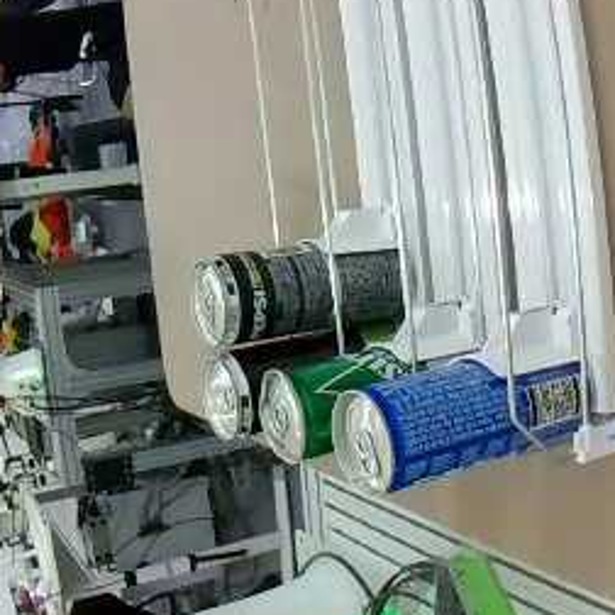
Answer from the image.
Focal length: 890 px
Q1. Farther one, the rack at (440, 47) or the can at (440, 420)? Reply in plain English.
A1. Between the can at (440, 420) and the rack at (440, 47), the one that lies farther from the camera is the rack.

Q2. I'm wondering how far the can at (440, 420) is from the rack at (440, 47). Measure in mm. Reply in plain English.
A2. Measured in 3D, the distance from the rack at (440, 47) to the can at (440, 420) is 247 mm.

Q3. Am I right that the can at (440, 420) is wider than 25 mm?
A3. yes

